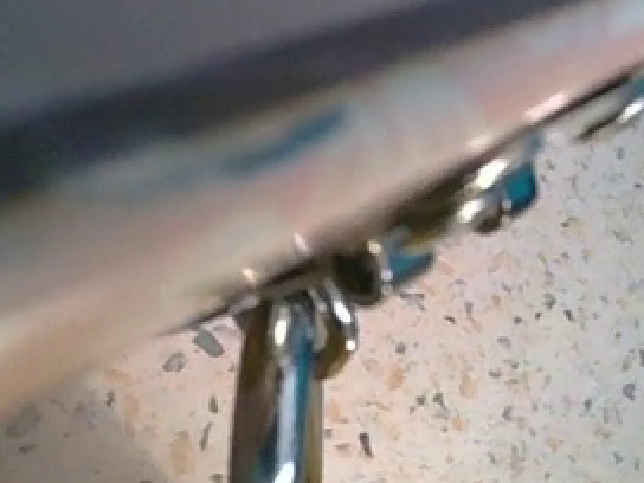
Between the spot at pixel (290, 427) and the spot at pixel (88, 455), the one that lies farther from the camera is the spot at pixel (88, 455).
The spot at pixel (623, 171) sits 8.1 inches from the camera.
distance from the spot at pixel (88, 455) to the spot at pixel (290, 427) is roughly 1.5 inches
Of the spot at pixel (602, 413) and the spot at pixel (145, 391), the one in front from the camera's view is the spot at pixel (145, 391).
